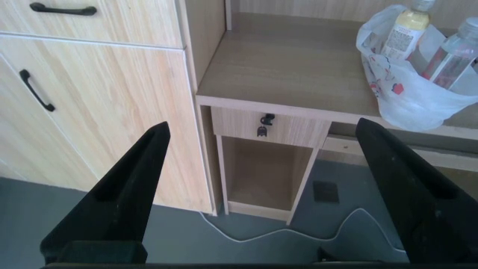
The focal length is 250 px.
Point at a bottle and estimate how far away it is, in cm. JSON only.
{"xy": [412, 22], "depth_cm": 47.7}
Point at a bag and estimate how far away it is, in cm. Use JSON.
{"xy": [417, 104], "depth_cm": 41.2}
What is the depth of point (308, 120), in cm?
52.6
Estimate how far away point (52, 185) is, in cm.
97.0
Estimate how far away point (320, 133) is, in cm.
54.9
